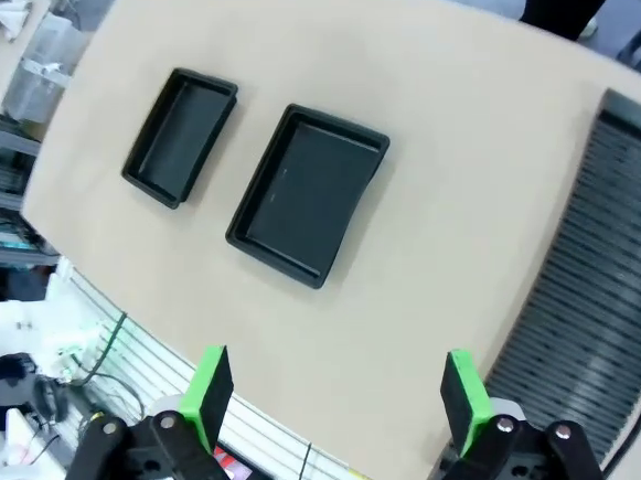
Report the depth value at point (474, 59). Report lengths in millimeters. 424 mm from the camera.
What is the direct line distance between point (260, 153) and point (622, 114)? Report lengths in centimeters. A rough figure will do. I get 44 cm.
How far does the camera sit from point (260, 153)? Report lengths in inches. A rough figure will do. That's 20 in.
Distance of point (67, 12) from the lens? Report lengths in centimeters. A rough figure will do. Somewhere near 226 cm.
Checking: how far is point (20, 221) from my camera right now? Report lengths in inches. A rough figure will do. The camera is 69 in from point (20, 221).
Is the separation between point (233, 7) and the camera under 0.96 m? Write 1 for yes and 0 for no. 1
